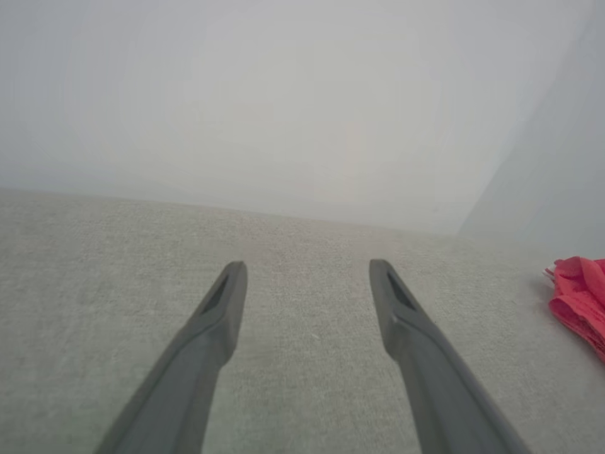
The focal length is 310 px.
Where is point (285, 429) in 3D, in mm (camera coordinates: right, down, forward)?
(-8, 96, 148)

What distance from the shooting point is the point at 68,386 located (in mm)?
146

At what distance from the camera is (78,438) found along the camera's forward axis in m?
0.131

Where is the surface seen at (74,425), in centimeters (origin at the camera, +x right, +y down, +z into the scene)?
(-9.9, 8.6, 13.4)

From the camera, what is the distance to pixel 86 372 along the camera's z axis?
15.2 cm

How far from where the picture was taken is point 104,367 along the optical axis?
155 millimetres

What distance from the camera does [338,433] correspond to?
15.0 centimetres

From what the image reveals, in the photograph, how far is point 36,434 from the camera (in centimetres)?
12.9

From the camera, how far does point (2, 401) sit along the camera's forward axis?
136mm

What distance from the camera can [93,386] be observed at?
0.486 feet

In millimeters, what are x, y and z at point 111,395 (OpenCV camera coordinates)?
(-89, 79, 146)

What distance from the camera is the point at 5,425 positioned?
12.9cm
